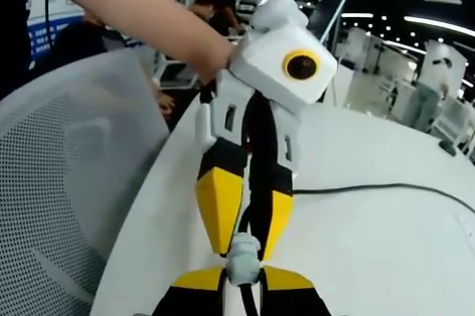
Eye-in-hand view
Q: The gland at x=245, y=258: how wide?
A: around 1.7 centimetres
